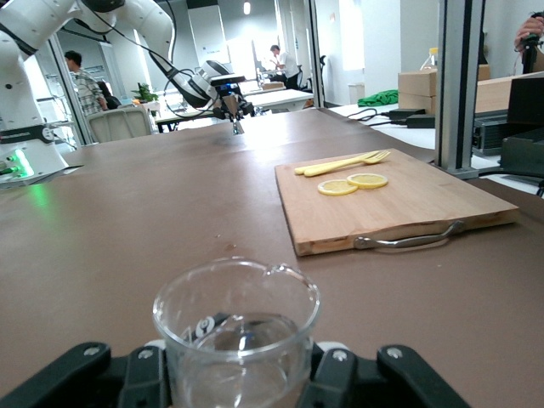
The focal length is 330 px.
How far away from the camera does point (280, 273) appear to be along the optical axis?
21.6 cm

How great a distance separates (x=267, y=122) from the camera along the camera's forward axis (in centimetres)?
139.5

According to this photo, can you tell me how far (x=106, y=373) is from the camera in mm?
103

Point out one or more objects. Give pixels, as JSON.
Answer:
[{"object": "glass cup", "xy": [237, 336]}]

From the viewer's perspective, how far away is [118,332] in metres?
0.274

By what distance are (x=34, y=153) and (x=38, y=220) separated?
1.514ft

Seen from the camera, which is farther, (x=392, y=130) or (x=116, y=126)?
(x=116, y=126)

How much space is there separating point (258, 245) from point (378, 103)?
124.7 centimetres

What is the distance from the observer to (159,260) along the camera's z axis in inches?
15.21

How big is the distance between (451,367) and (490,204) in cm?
22.8

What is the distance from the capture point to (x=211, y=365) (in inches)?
4.20

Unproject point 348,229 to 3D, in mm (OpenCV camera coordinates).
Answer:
(79, 26, 351)

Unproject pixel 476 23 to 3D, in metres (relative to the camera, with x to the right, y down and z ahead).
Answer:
(0.263, -0.237, 0.423)

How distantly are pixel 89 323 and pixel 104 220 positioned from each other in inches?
11.33

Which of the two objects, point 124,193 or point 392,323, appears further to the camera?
point 124,193

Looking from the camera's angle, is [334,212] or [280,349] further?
[334,212]

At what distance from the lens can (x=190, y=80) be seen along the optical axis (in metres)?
1.137

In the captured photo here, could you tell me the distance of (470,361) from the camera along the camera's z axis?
0.662 feet
